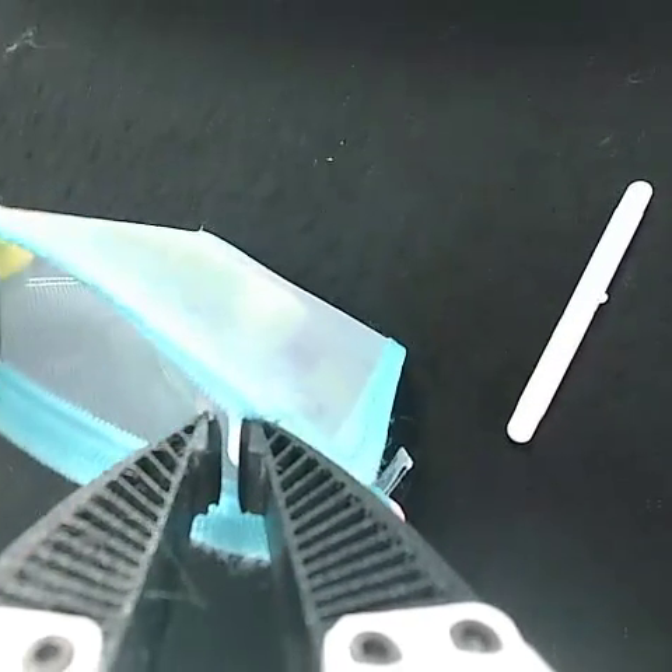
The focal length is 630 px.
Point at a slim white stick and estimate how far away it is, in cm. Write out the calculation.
Pixel: (577, 314)
Edges: (515, 443), (647, 182)
Span in pixels = √((647 − 515)² + (443 − 182)²) = 292 px
Real span ≈ 13.9 cm
Depth = focal length × real span ÷ span in pixels = 630 × 13.9 ÷ 292 = 30.0 cm
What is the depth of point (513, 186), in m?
0.31
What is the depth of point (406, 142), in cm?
32.6
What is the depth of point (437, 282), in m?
0.31
